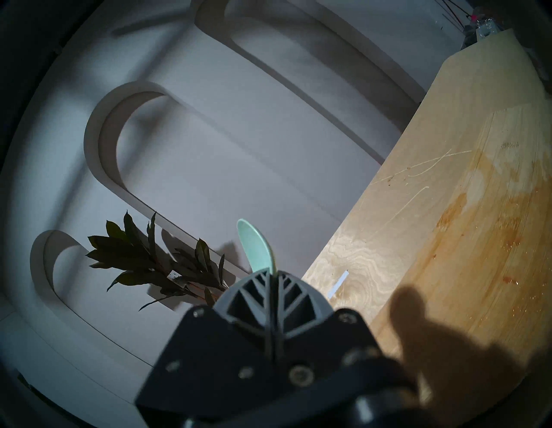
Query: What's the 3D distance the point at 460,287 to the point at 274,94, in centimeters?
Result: 155 centimeters
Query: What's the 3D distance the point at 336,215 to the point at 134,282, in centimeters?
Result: 142 centimeters
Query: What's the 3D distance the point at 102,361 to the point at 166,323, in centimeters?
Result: 72 centimeters
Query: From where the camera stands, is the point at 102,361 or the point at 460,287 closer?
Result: The point at 460,287
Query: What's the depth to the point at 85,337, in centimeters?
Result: 144 centimeters
